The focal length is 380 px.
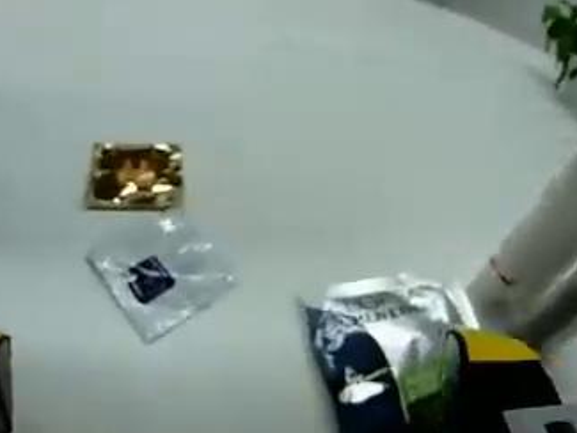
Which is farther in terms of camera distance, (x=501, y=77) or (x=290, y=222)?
(x=501, y=77)

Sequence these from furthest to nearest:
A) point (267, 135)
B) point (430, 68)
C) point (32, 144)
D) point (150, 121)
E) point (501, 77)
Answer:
point (501, 77) > point (430, 68) > point (267, 135) > point (150, 121) > point (32, 144)

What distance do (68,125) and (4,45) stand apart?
0.651 feet

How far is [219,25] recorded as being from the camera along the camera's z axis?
450 mm

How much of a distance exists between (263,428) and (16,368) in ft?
0.40

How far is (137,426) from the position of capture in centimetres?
14.1

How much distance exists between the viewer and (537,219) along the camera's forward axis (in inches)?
7.52

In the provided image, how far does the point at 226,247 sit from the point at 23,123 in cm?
19.3

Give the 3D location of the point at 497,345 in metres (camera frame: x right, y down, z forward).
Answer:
(0.063, 0.039, 0.095)

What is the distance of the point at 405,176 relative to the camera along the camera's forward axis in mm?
322

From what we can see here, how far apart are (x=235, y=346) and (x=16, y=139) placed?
219 millimetres

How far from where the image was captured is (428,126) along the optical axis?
40.1 cm

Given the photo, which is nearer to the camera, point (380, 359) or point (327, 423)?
point (327, 423)

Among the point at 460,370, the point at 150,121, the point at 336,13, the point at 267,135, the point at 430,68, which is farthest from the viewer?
the point at 336,13

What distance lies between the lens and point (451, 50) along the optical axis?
0.69m

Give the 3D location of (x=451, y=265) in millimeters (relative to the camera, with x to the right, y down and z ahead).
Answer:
(123, 39, 263)

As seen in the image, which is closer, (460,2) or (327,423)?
(327,423)

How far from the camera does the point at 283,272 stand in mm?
221

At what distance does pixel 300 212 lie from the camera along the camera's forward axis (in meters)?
0.26

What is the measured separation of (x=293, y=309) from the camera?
207mm

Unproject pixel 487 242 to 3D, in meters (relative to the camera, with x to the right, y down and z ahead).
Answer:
(0.172, 0.027, 0.293)

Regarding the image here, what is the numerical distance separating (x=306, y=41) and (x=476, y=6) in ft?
9.40

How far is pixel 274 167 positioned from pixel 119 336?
167 millimetres
